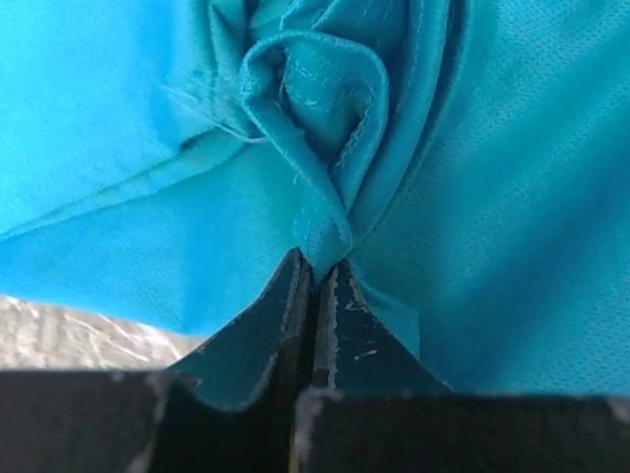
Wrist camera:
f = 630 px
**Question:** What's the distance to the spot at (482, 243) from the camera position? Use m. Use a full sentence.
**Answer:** The spot at (482, 243) lies at roughly 0.167 metres from the camera.

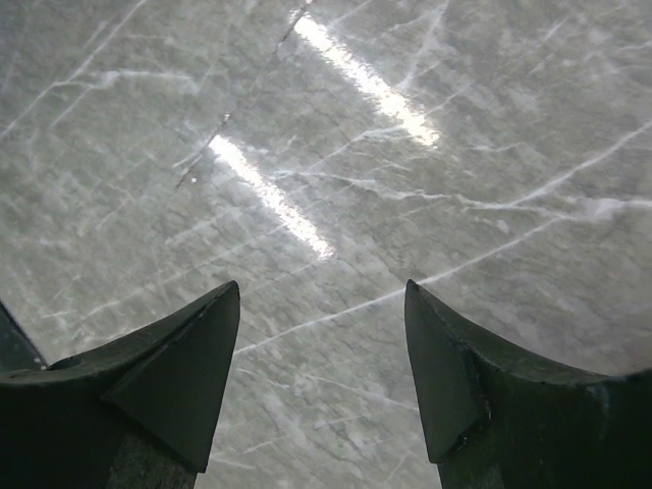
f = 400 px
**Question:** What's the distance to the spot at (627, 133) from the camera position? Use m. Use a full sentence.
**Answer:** The spot at (627, 133) lies at roughly 0.222 metres from the camera.

